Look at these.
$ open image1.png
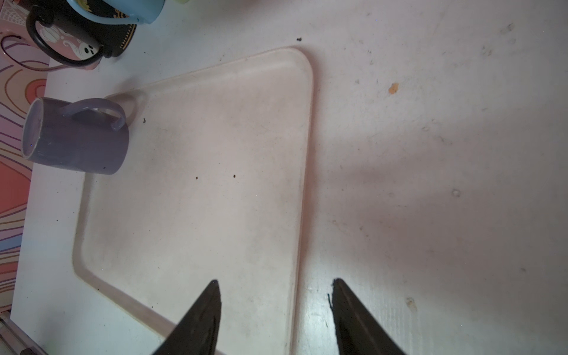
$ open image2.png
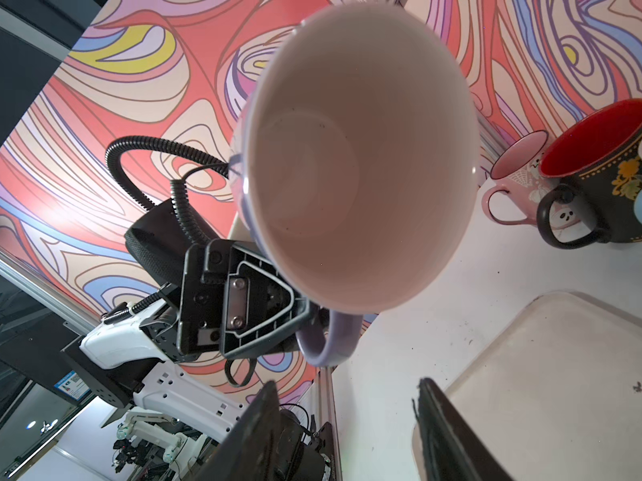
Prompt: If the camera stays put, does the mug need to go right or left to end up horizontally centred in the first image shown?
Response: right

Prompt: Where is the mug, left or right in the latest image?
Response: right

